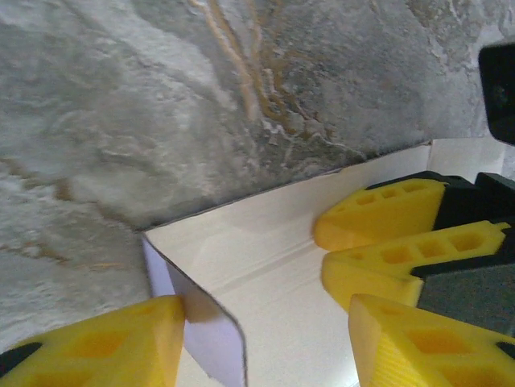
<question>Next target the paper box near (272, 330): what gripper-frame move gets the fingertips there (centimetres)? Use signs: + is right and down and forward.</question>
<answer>[0.4, 6.4, 5.0]</answer>
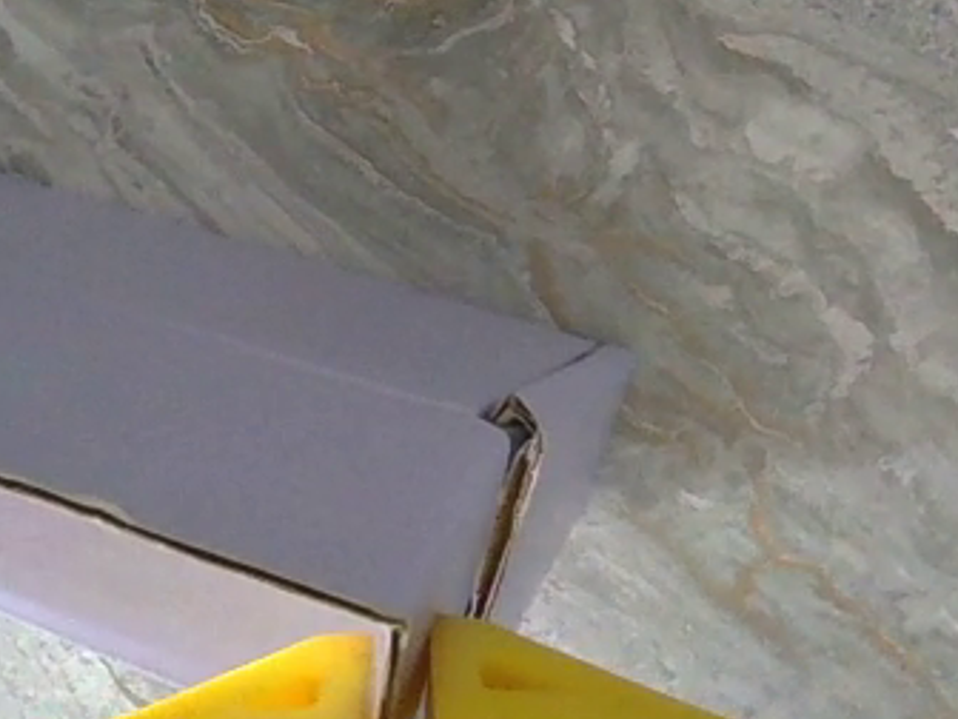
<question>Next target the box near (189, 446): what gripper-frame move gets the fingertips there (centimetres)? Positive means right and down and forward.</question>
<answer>[-1.8, -1.7, 1.0]</answer>
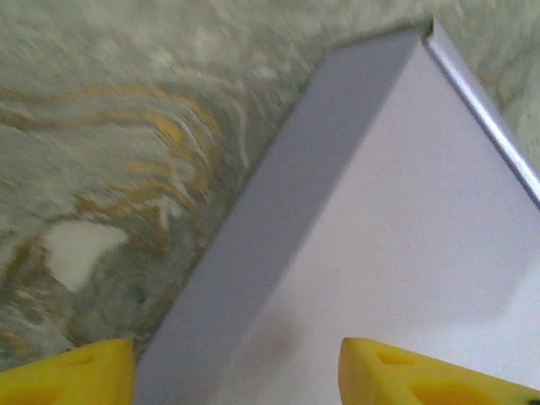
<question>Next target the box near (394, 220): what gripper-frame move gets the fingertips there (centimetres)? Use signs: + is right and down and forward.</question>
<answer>[4.3, -2.1, 3.0]</answer>
